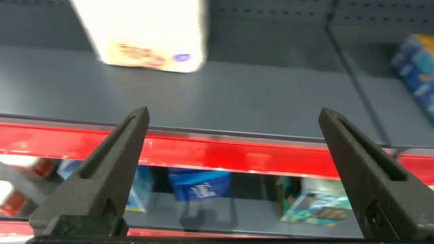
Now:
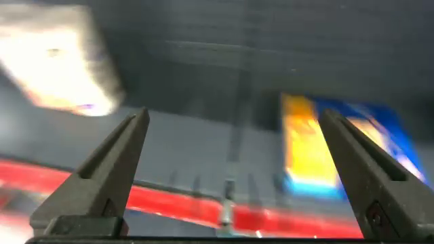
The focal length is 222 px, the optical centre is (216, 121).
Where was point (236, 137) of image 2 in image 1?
[357, 84]
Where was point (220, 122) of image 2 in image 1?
[330, 71]
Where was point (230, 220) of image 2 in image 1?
hidden
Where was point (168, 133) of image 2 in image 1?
[282, 85]
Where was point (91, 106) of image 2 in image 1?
[186, 56]
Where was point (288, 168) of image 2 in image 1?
out of view
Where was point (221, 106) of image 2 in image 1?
[321, 57]
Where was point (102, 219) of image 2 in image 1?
on the gripper
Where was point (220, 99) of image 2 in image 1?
[316, 50]
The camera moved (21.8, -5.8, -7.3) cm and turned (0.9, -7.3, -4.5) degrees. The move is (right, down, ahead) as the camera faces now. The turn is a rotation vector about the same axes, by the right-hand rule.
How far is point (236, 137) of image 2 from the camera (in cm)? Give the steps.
In image 1: (357, 84)
Lens distortion: small
Without the rotation = (357, 84) rotated by (-0.9, 7.3, 4.5) degrees = (403, 98)
Parallax in x = 403 − 236 = 167 px
Pixels from centre = 403 − 216 = 187 px
Depth = (focal length × move right − pixels from centre × move ahead) / parallax = (222 × 21.8 − 187 × (-7.3)) / 167 = (4839.6 − (-1365.1)) / 167 = 6204.7 / 167 = 37.2 cm
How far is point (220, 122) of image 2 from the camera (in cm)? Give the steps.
In image 1: (330, 71)
Lens distortion: small
Without the rotation = (330, 71) rotated by (-0.9, 7.3, 4.5) degrees = (372, 82)
Parallax in x = 372 − 220 = 152 px
Pixels from centre = 372 − 216 = 156 px
Depth = (focal length × move right − pixels from centre × move ahead) / parallax = (222 × 21.8 − 156 × (-7.3)) / 152 = (4839.6 − (-1138.8)) / 152 = 5978.4 / 152 = 39.3 cm
